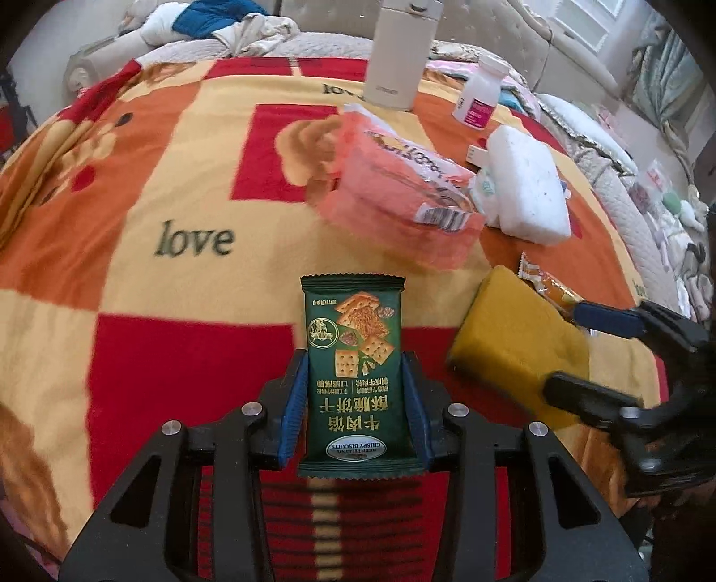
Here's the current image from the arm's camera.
The distance from the camera to the spot at pixel (399, 403) is 10.8 cm.
Between the spot at pixel (507, 141) and the spot at pixel (264, 352), the one lying at greater depth is the spot at pixel (507, 141).
The direct distance between the spot at pixel (203, 280) and the spot at pixel (415, 221) works out to 11.8 cm.
From the viewpoint of this photo, the spot at pixel (203, 280) is 13.8 cm away.
The depth of the spot at pixel (415, 221) is 13.3 cm.
The spot at pixel (264, 352) lies at a distance from the spot at pixel (399, 403) of about 6.8 cm.
